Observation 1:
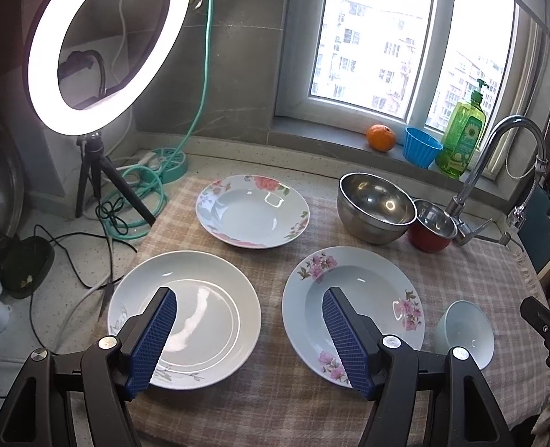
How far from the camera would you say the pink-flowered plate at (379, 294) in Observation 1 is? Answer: 13.4 inches
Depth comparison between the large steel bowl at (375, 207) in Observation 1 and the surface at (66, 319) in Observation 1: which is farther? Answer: the large steel bowl at (375, 207) in Observation 1
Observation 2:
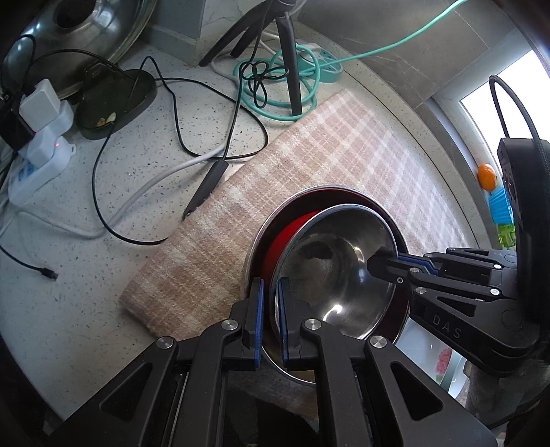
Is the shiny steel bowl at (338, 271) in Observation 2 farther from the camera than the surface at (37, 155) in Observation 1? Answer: nope
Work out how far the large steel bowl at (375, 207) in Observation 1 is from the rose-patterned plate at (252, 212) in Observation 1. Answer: 8.8 inches
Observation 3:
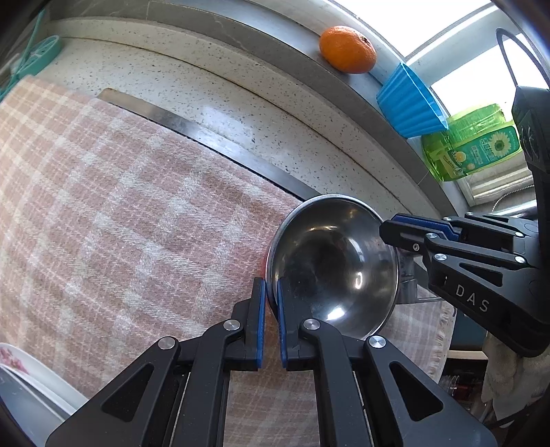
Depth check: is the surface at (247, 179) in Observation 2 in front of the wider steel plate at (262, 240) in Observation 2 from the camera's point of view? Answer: nope
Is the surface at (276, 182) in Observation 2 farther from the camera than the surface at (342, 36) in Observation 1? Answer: nope
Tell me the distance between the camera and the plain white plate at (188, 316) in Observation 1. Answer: 11.3 inches
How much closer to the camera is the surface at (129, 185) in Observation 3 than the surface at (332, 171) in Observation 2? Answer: 4.0 inches
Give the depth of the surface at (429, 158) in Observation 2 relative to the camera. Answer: 15.9 inches
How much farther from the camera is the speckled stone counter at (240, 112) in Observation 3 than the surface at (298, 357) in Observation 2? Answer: 6.6 inches
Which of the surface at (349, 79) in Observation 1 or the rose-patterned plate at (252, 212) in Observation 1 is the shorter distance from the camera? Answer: the rose-patterned plate at (252, 212) in Observation 1
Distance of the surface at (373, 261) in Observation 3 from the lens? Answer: 6.4 inches
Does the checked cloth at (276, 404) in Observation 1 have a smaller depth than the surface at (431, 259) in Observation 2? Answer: nope
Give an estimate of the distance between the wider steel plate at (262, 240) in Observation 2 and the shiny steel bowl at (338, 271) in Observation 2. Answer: 3.2 inches
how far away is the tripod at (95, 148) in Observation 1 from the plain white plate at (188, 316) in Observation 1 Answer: 11.1 inches
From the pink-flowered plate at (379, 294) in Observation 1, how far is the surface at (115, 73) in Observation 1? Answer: 26.5 inches
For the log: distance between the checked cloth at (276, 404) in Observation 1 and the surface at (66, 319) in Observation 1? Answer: 11.6 inches
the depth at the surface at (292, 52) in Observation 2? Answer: 7.5 inches
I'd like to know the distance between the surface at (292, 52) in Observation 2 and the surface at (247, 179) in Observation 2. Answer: 6.7 inches
